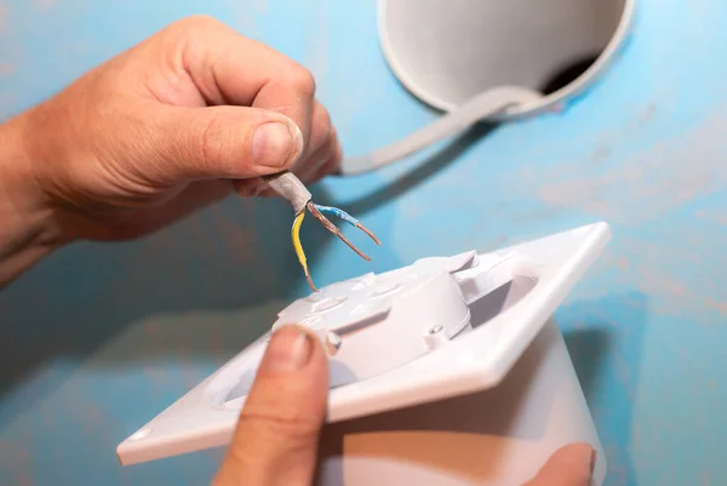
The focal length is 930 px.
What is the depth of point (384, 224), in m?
0.437
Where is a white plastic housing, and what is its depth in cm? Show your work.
Location: (412, 343)
Opposite edges: (118, 449), (608, 238)
Size in the image = sqrt((608 - 118)^2 + (449 - 238)^2) = 533 px
Real size ≈ 17.1 cm
Distance from the camera = focal length * real size / size in the image = 930 * 17.1 / 533 = 29.8 cm
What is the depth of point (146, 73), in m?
0.403
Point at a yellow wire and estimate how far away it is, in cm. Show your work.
Location: (298, 240)
Opposite edges: (297, 215), (305, 275)
Size in the image = sqrt((305 - 297)^2 + (275 - 215)^2) = 61 px
Real size ≈ 2.1 cm
Distance from the camera = focal length * real size / size in the image = 930 * 2.1 / 61 = 32.0 cm
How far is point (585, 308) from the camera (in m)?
0.395
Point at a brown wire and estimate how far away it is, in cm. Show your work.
Location: (335, 230)
Opposite edges: (308, 205), (370, 261)
Size in the image = sqrt((370 - 308)^2 + (261 - 205)^2) = 84 px
Real size ≈ 2.9 cm
Distance from the camera = focal length * real size / size in the image = 930 * 2.9 / 84 = 32.1 cm
